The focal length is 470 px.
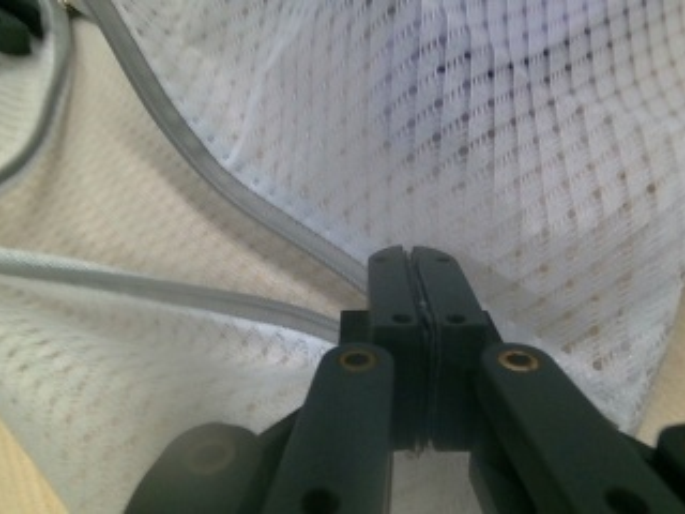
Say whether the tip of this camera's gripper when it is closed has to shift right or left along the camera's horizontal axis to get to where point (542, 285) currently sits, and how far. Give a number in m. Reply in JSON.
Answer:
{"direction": "right", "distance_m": 0.035}

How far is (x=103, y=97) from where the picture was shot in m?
0.20

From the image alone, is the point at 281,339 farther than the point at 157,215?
No

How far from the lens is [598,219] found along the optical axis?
106mm

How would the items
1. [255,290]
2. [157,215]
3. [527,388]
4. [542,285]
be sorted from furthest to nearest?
[157,215], [255,290], [542,285], [527,388]

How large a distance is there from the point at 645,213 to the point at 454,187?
5.0 cm

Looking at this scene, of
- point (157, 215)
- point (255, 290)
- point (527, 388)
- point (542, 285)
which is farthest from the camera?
point (157, 215)

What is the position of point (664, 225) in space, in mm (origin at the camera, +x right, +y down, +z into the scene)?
(71, -7, 98)

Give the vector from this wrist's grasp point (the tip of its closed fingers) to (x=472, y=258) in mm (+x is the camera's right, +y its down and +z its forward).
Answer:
(20, -8, 13)

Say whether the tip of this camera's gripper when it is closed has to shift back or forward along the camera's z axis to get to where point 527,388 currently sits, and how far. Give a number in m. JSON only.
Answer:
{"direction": "back", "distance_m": 0.046}

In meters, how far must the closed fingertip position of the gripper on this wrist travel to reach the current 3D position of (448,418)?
0.04

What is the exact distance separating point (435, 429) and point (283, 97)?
0.13 m

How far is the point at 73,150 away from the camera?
196 mm

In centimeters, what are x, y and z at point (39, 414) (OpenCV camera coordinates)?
(-7.4, 3.9, 11.7)

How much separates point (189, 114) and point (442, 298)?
134 millimetres

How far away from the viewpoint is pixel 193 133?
17.7 centimetres

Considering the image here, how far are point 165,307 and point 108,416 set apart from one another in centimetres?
4.7

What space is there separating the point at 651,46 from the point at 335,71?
90mm

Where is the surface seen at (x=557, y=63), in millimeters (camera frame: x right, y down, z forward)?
(56, -51, 118)

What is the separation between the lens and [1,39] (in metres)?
0.23

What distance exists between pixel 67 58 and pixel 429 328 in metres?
0.23

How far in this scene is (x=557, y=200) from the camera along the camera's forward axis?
11.4 centimetres

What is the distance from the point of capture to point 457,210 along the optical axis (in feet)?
0.43

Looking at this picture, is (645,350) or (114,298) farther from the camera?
(114,298)

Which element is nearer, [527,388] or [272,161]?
[527,388]

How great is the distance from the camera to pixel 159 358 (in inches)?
5.31

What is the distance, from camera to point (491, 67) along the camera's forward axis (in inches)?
4.88
